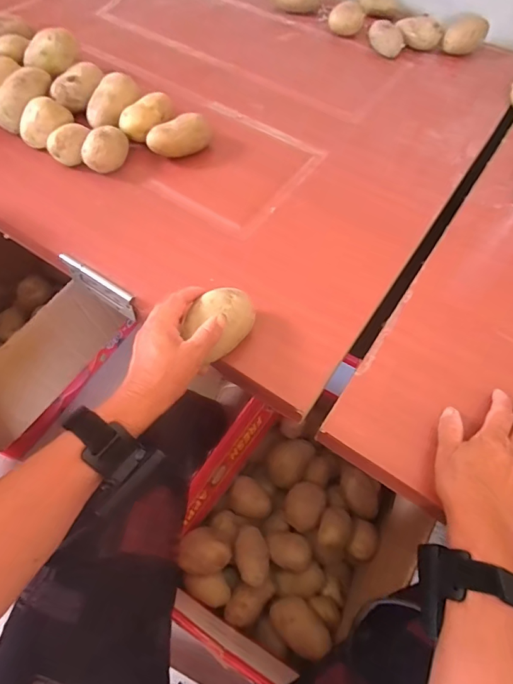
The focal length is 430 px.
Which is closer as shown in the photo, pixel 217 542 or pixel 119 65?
pixel 217 542

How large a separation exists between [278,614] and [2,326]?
68.7 cm

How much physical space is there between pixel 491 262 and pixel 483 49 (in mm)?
441

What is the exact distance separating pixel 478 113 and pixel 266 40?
14.75 inches

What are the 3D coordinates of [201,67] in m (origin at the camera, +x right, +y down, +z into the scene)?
(-0.089, -0.448, 0.702)

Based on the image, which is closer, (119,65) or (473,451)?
(473,451)

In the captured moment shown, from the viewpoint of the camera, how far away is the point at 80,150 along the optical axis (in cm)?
54.1

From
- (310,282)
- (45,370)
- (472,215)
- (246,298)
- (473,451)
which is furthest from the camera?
(45,370)

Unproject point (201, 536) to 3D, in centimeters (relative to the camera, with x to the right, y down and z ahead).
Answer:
(-7.3, 25.8, 57.1)

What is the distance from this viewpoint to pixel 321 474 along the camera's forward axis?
0.691 m

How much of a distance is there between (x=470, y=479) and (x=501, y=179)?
440 millimetres

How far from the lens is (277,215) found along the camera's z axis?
1.755 ft

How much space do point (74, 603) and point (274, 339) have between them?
0.972 feet

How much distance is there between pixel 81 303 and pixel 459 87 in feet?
2.220

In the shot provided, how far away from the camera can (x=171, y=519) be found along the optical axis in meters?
0.422

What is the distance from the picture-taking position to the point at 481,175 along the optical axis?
23.65 inches

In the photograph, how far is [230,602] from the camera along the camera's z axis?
1.888 feet

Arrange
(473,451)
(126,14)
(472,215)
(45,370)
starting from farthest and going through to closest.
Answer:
(126,14)
(45,370)
(472,215)
(473,451)

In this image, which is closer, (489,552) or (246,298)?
(489,552)

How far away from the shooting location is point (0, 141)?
1.917 feet

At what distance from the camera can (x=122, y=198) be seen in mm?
540

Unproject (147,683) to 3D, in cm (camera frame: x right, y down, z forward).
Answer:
(-9.5, 29.9, 37.7)

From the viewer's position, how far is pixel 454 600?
312 mm
